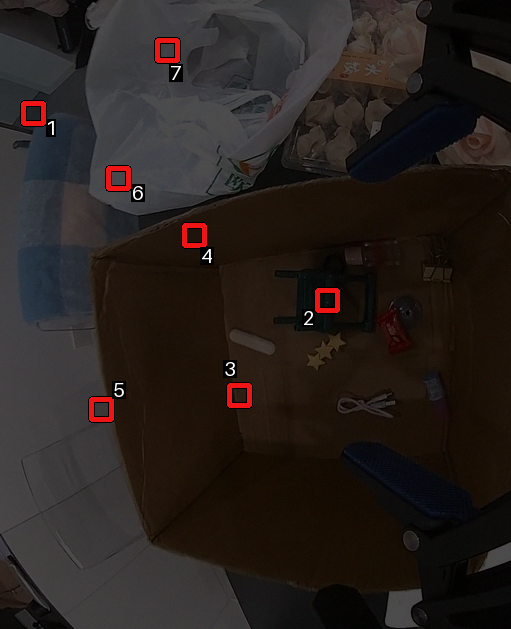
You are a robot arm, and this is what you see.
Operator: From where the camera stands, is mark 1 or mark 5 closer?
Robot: mark 5
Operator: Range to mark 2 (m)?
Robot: 0.301 m
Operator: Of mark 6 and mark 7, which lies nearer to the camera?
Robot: mark 7
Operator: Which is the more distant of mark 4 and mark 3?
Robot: mark 3
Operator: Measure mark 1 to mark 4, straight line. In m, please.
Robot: 2.939 m
